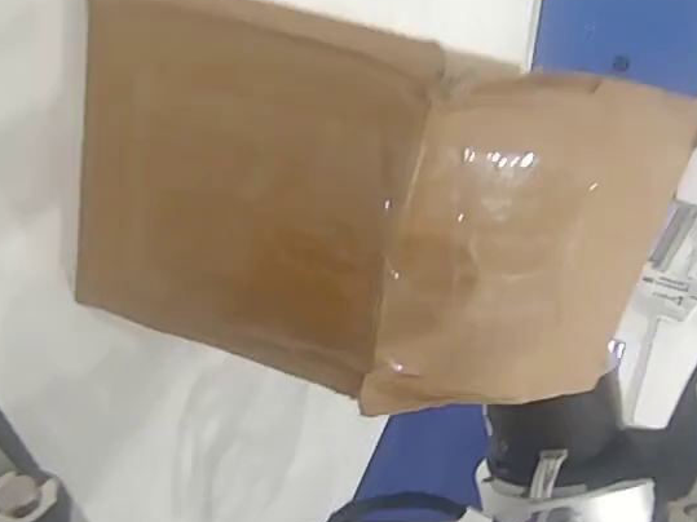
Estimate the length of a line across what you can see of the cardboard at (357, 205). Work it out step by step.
Real size ≈ 6.7 cm
Edges: (317, 382), (397, 37)
Apparent size = √((397 − 317)² + (382 − 37)²) = 354 px
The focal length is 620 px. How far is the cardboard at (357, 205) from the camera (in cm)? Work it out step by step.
Depth = focal length × real size / apparent size = 620 × 6.7 / 354 = 11.7 cm
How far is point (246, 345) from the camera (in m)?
0.134
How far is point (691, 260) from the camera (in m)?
6.791
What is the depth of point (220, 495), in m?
0.287
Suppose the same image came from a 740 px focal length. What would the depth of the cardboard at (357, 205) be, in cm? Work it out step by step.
Depth = focal length × real size / apparent size = 740 × 6.7 / 354 = 14.0 cm
